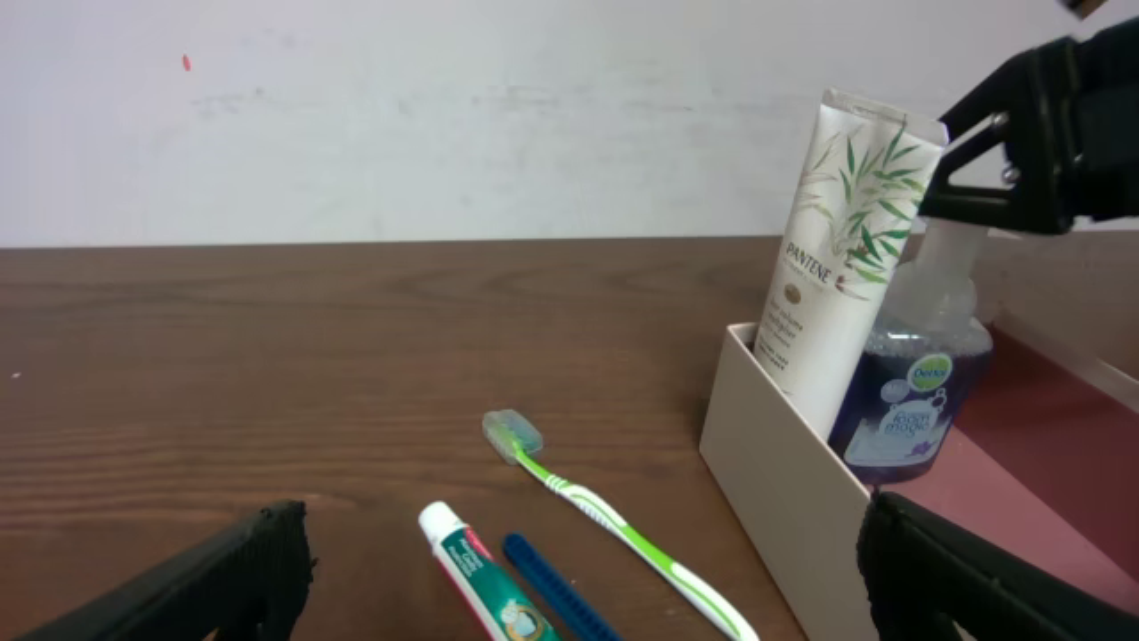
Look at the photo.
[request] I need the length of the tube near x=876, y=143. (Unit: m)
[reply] 0.128 m
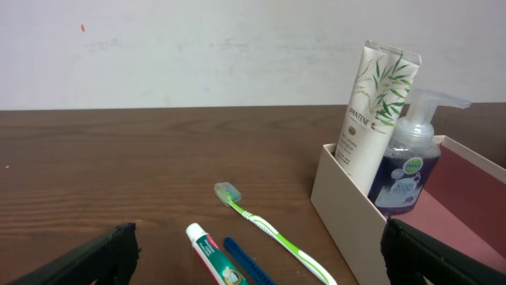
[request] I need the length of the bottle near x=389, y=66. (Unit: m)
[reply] 0.128 m
